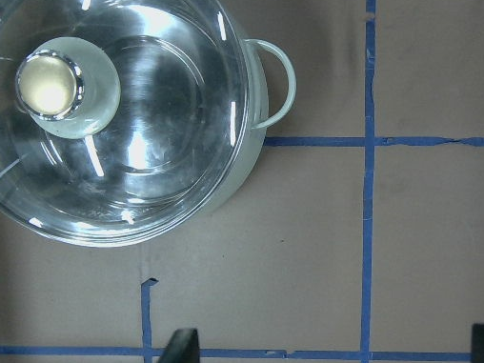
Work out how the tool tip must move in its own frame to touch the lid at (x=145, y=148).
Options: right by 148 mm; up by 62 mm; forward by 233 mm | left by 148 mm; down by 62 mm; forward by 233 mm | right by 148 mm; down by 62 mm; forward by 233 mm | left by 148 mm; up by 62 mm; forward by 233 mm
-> left by 148 mm; up by 62 mm; forward by 233 mm
